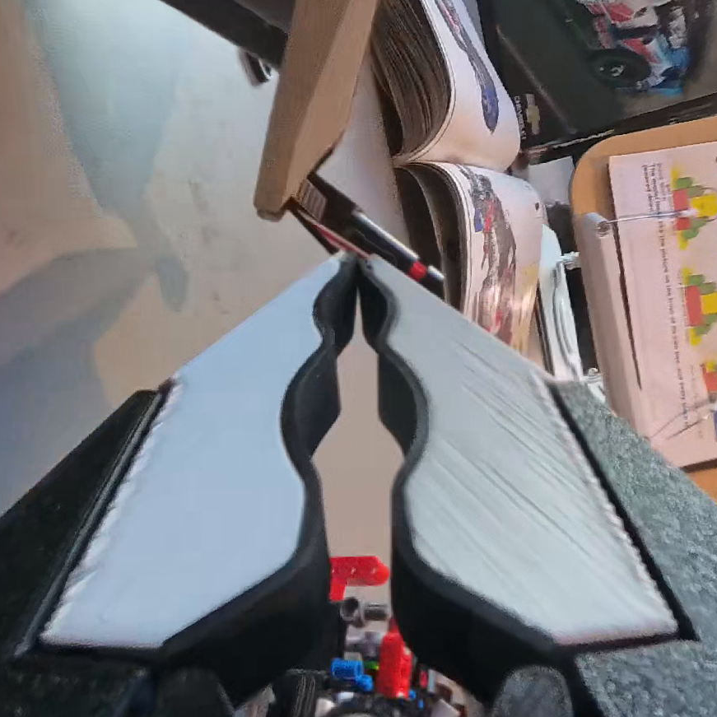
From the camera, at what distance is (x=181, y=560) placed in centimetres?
7.2

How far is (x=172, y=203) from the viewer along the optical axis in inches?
7.54

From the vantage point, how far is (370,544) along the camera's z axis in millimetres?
267

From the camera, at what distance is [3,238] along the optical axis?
0.142 meters

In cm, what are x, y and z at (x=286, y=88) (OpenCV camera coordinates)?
(-1.5, -5.7, 13.6)

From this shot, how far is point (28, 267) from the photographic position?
146mm

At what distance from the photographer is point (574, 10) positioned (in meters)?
0.635

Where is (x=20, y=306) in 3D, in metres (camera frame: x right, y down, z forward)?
(-0.073, -0.012, 0.143)

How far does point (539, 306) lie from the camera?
648 mm

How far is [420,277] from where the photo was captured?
154 mm

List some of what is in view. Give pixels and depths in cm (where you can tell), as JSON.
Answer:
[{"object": "axle", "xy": [378, 242]}, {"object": "open instruction booklet", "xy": [446, 52], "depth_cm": 33.3}]
